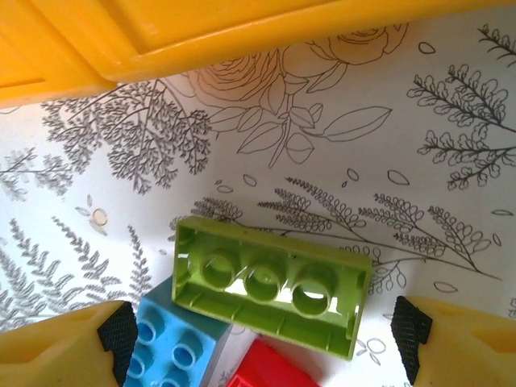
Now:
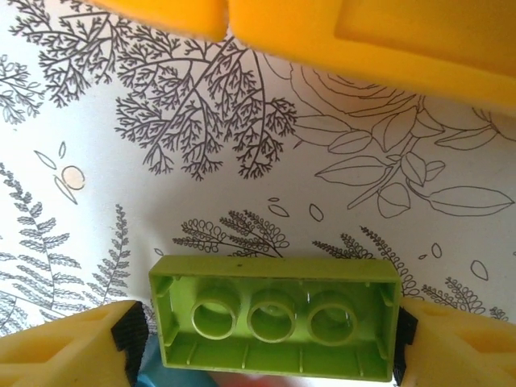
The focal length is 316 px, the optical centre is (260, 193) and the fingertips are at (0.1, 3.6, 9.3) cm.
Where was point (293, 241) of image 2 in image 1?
[243, 209]
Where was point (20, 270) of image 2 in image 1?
[89, 297]
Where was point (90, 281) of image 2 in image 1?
[130, 291]
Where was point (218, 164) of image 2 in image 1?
[176, 171]
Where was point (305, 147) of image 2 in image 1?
[222, 136]
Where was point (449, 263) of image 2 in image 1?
[368, 181]
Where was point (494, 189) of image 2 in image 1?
[370, 106]
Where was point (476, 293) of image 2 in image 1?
[407, 200]
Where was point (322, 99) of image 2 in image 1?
[219, 99]
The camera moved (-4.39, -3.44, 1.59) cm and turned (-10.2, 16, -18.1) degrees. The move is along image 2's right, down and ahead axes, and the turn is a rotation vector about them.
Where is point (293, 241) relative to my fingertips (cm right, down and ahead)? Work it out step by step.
Same point in image 1: (243, 209)
Lens distortion: small
With the camera's turn undone = (243, 209) rotated by (10.2, -16, 18.1) degrees = (156, 131)
Parallax in x = 156 - 293 = -137 px
Pixels from centre = 156 - 260 = -104 px
Depth = (focal length * move right - pixels from centre * move ahead) / parallax = (316 * (-4.39) - (-104) * 1.59) / (-137) = (-1387.24 - (-165.36)) / (-137) = -1221.88 / (-137) = 8.9 cm
Right of the camera = (x - centre x) * depth / focal length = (293 - 260) * 8.9 / 316 = 0.9 cm
Down from the camera = (y - centre y) * depth / focal length = (241 - 193) * 8.9 / 316 = 1.4 cm
From the fingertips = (right, down, depth) - fingertips = (0.9, 1.4, 8.9) - (0.1, 3.6, 9.3) = (0.8, -2.2, -0.4) cm
Between the fingers? no
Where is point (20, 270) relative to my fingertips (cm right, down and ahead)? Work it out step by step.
Same point in image 1: (89, 297)
Lens distortion: small
With the camera's turn undone = (89, 297) rotated by (10.2, -16, 18.1) degrees = (-62, 170)
Parallax in y = 170 - 270 = -100 px
Pixels from centre = 170 - 193 = -23 px
Depth = (focal length * move down - pixels from centre * move ahead) / parallax = (316 * (-3.44) - (-23) * 1.59) / (-100) = (-1087.04 - (-36.57)) / (-100) = -1050.47 / (-100) = 10.5 cm
Right of the camera = (x - centre x) * depth / focal length = (20 - 260) * 10.5 / 316 = -8.0 cm
Down from the camera = (y - centre y) * depth / focal length = (270 - 193) * 10.5 / 316 = 2.6 cm
From the fingertips = (right, down, depth) - fingertips = (-8.0, 2.6, 10.5) - (0.1, 3.6, 9.3) = (-8.1, -1.0, 1.2) cm
Between the fingers? no
